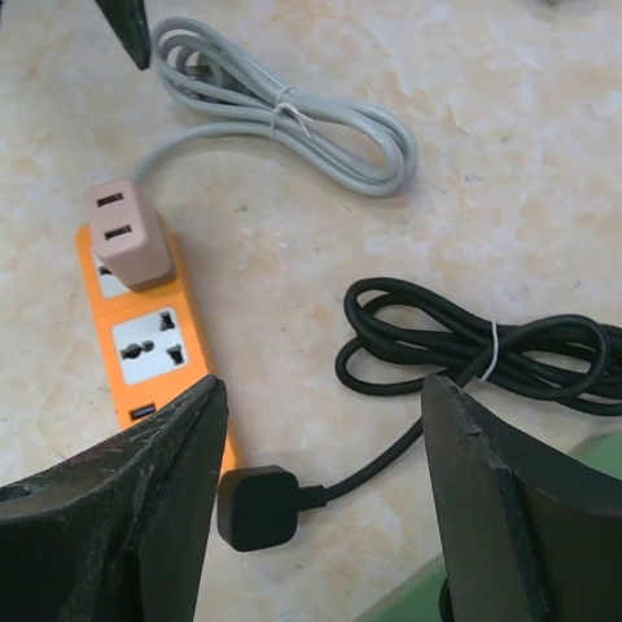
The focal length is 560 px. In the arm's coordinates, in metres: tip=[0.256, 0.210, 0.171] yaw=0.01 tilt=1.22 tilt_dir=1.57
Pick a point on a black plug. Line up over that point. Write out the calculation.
Black plug: pixel (263, 498)
Where the gripper would land: (323, 456)
Offset right in the image ~ -0.027 m
Offset up in the image ~ -0.023 m
Image right, in the arm's axes = (cos(yaw), sin(yaw)) = (cos(0.01), sin(0.01)) = (1.000, 0.010)
Image up, in the arm's axes = (-sin(yaw), cos(yaw)) = (-0.010, 1.000)
Move = offset right * image right + offset up * image up = -0.027 * (1.000, 0.010) + (-0.023) * (-0.010, 1.000) = (-0.027, -0.023) m
Target = tip + move = (0.256, 0.210) + (-0.027, -0.023) = (0.229, 0.187) m
Distance to move = sqrt((-0.027)**2 + (-0.023)**2) = 0.035 m
Lined up already (within 0.02 m)? 0.035 >= 0.02, so no
